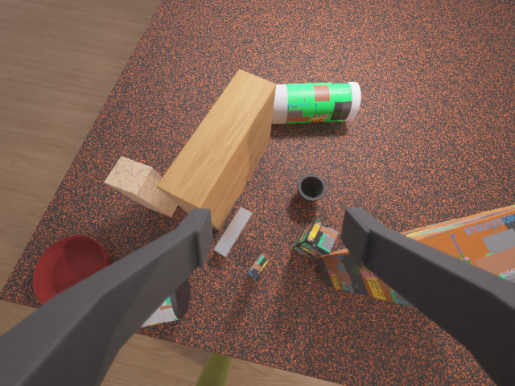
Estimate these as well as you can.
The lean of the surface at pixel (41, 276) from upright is 13 degrees.
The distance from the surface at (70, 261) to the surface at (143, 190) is 8 inches.
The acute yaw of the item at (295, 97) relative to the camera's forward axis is 84 degrees.
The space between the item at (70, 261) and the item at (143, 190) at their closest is 3 inches.
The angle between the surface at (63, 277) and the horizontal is 0 degrees.
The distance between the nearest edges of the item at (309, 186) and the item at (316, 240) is 2 inches.
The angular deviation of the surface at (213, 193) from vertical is 1 degree.
